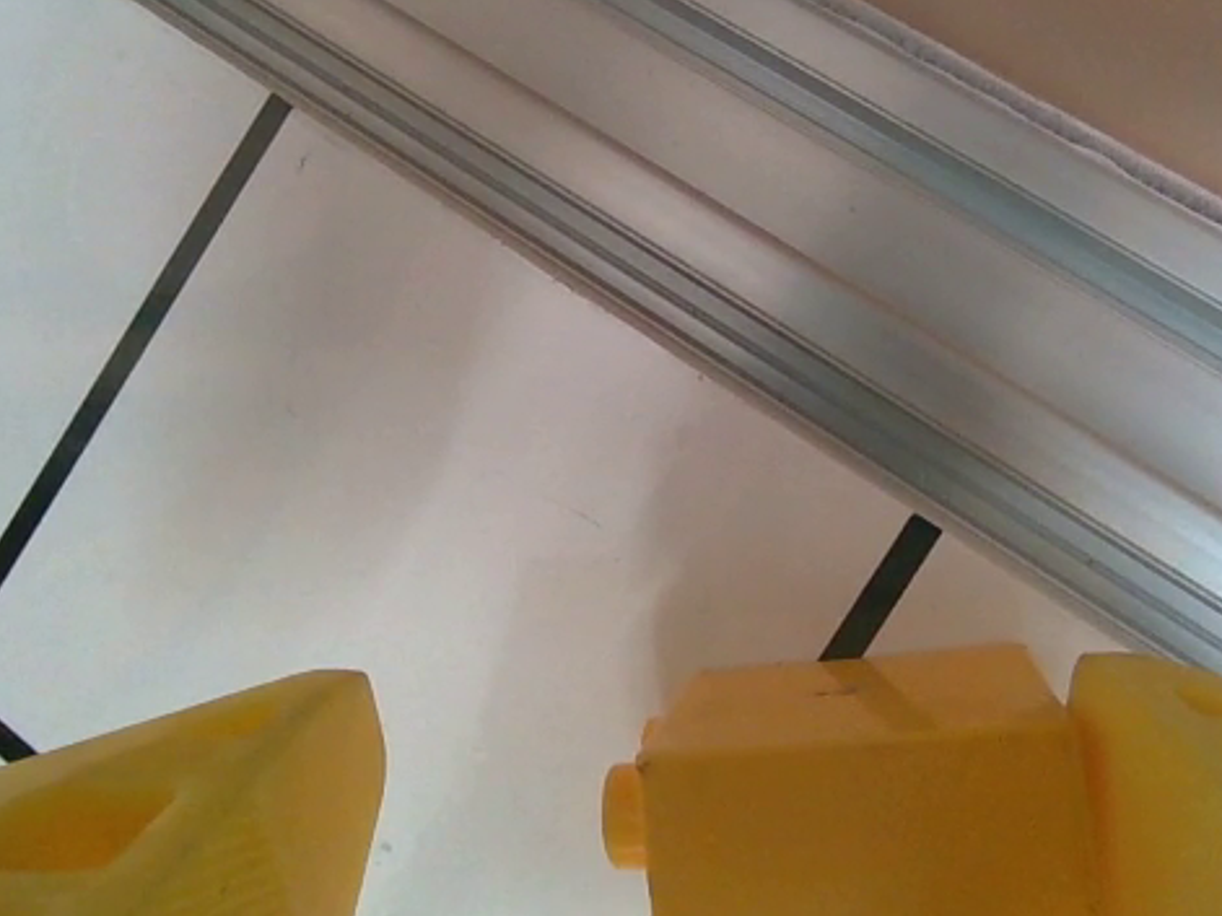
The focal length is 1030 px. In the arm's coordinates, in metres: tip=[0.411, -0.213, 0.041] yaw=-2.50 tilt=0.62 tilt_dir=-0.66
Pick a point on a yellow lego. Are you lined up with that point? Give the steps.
Yellow lego: pixel (865, 800)
Going straight down, the gripper lands at: (719, 715)
Offset right in the image ≈ 0.013 m
Offset up in the image ≈ -0.006 m
Image right, in the arm's axes = (cos(yaw), sin(yaw)) = (cos(-2.50), sin(-2.50)) = (-0.801, -0.598)
Image up, in the arm's axes = (-sin(yaw), cos(yaw)) = (0.598, -0.801)
Move = offset right × image right + offset up × image up = 0.013 × (-0.801, -0.598) + (-0.006) × (0.598, -0.801) = (-0.014, -0.003) m
Target = tip + move = (0.411, -0.213) + (-0.014, -0.003) = (0.397, -0.216) m
Distance to move = √((-0.014)² + (-0.003)²) = 0.014 m
Lined up (within 0.02 m)? 0.014 < 0.02, so yes
